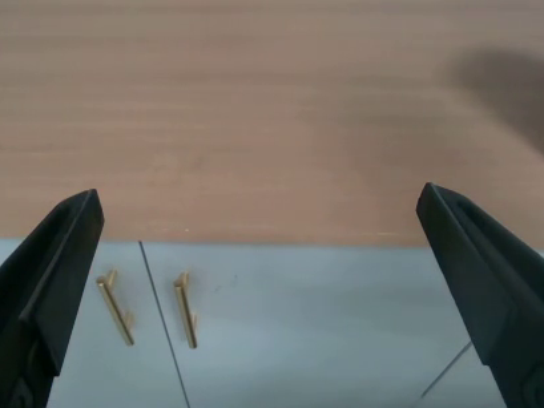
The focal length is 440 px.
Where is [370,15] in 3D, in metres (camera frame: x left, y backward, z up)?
(-0.157, -0.721, 0.304)

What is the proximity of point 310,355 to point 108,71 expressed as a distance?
498 mm

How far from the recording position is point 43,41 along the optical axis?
602 millimetres

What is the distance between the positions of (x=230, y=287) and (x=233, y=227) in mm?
125

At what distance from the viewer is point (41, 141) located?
0.448m

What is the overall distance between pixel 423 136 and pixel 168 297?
345mm

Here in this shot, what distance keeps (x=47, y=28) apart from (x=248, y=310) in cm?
51.4

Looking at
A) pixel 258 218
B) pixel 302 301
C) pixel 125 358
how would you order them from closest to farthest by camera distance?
pixel 258 218 → pixel 302 301 → pixel 125 358

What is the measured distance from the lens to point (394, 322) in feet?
1.850

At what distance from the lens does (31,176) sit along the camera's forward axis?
413mm

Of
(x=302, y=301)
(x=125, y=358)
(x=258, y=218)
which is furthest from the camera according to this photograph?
(x=125, y=358)

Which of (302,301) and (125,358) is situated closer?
(302,301)

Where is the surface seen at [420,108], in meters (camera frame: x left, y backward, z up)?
(-0.177, -0.539, 0.114)

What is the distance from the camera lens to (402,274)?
0.464 meters

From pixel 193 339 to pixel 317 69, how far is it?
38.8 centimetres

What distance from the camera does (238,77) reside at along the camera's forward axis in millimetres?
560

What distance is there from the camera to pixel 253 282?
47.3 cm

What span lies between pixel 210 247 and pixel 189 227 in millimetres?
47

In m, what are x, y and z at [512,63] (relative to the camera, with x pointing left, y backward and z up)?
(-0.334, -0.636, 0.196)

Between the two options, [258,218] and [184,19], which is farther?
[184,19]

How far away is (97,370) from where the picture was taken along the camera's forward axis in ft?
2.340

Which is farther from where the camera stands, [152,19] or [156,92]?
[152,19]

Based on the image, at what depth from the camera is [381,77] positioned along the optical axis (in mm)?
582
